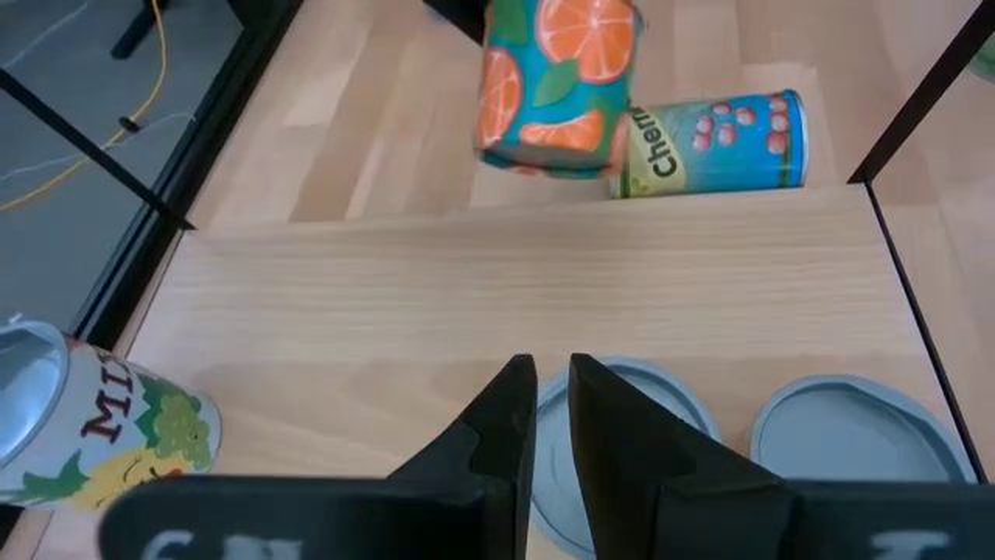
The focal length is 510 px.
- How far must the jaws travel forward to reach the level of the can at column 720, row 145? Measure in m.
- Roughly 0.17 meters.
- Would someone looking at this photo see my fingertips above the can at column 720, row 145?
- No.
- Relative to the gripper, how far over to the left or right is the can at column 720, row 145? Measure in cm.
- 10 centimeters to the right, approximately.
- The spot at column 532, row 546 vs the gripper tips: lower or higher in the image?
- In the image, the spot at column 532, row 546 appears lower than the gripper tips.
